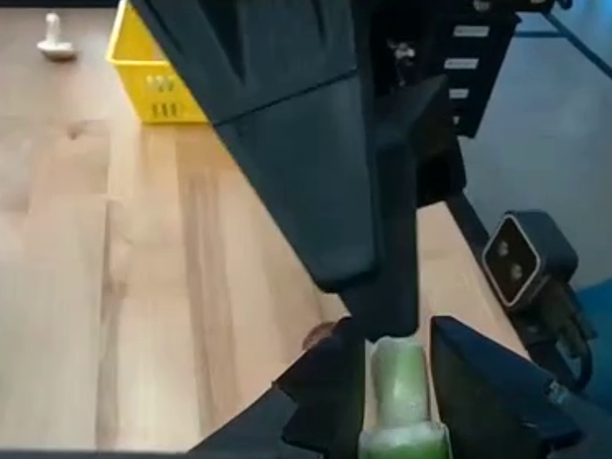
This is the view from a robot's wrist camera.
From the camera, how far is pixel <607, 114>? 211.5 cm.
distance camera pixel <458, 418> 8.4 cm.
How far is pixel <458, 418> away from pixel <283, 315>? 22.6 cm.
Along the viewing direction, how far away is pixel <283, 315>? 30.6 cm.
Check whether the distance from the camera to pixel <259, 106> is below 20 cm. Yes.
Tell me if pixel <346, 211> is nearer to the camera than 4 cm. No.
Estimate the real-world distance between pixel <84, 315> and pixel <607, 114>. 232.9 cm.
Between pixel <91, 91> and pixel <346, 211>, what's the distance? 42.7 cm.
